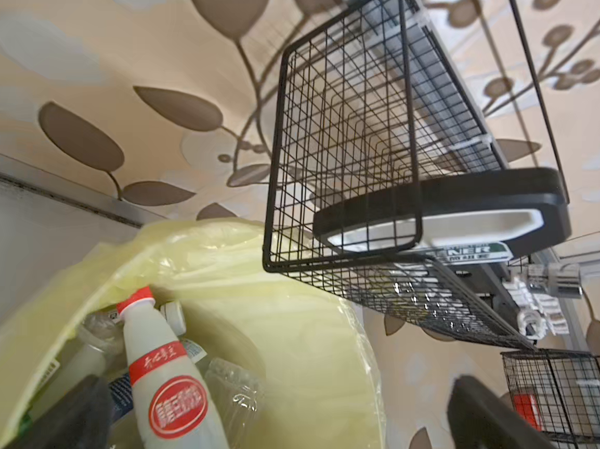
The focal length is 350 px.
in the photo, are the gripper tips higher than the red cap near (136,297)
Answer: No.
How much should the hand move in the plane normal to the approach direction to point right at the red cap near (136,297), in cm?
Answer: To center the red cap near (136,297) on the tool axis, the gripper moves 10.9 centimetres to the left and 9.4 centimetres down.
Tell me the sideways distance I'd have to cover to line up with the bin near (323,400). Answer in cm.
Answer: Centering the tool tip on the bin near (323,400) calls for a sideways translation of 3.7 centimetres to the right.
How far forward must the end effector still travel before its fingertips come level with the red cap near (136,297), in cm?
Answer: In the gripper's forward direction, the gap from the tips to the red cap near (136,297) measures 14.0 centimetres.
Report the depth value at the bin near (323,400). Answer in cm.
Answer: From the lens, the bin near (323,400) is about 30.6 centimetres away.
